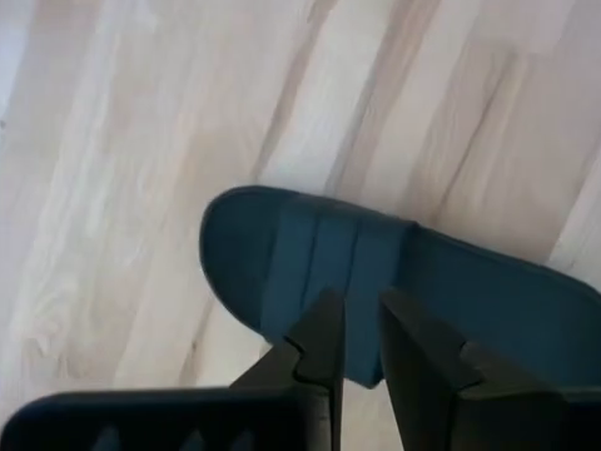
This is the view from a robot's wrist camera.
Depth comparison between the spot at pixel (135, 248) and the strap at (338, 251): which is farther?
The spot at pixel (135, 248).
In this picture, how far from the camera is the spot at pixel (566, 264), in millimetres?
The depth is 230 mm.
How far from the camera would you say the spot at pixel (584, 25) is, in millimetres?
218 mm.
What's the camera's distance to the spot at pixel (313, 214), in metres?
Around 0.212 m.
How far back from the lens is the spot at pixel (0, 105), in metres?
The depth is 0.306 m.
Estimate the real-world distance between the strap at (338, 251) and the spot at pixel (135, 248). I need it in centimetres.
Straight line: 16.0 cm.
